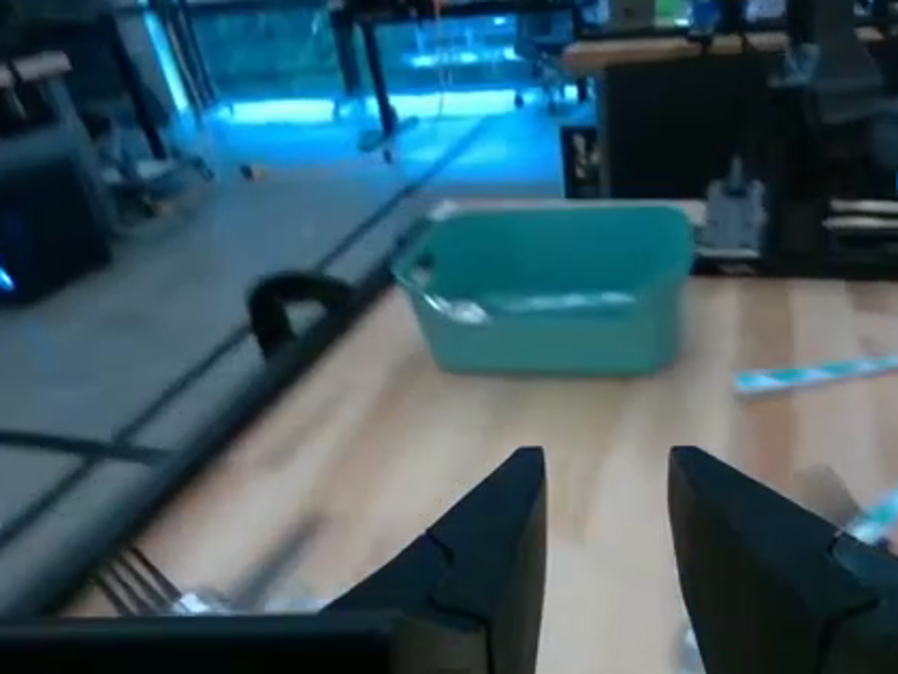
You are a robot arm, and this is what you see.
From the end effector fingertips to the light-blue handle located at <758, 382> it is 36.6cm.
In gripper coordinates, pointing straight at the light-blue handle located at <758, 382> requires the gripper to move down.
